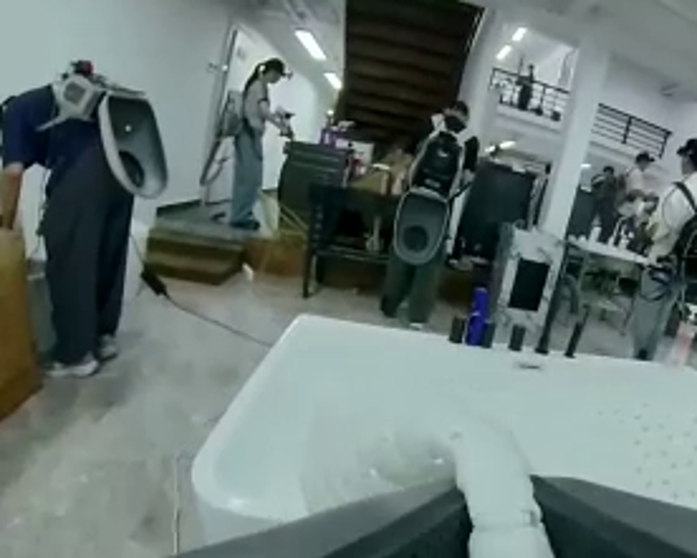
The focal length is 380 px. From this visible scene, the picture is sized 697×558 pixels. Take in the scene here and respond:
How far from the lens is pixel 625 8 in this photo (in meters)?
2.270

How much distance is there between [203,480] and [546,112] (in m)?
5.089

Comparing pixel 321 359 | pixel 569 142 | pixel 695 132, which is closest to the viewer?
pixel 321 359

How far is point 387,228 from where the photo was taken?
3.178 meters

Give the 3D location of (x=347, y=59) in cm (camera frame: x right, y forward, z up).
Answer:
(-14.7, 413.6, 244.9)

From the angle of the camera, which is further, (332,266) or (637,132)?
(637,132)

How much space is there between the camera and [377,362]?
3.335 feet

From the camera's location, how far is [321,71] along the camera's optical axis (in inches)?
211.30

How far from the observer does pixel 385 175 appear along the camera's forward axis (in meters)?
3.177

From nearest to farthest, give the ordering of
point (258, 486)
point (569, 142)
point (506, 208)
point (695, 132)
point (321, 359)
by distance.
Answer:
1. point (258, 486)
2. point (321, 359)
3. point (569, 142)
4. point (506, 208)
5. point (695, 132)

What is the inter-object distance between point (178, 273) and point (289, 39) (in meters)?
3.659

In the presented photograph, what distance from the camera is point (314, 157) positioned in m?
3.349

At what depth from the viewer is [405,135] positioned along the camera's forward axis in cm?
459.5

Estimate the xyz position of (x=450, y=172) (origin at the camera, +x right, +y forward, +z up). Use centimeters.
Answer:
(58.2, 220.9, 64.7)

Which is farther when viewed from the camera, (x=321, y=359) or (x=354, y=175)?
(x=354, y=175)

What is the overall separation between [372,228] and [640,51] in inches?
119.56

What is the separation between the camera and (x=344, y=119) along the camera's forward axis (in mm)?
4810

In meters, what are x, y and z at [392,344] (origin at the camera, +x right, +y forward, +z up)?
(0.122, 1.113, -0.191)

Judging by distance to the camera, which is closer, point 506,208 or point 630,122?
point 506,208

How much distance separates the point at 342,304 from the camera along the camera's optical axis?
3008 millimetres

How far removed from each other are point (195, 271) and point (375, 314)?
1.457 m

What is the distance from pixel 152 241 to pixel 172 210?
0.782 m

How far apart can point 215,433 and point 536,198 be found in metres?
3.482
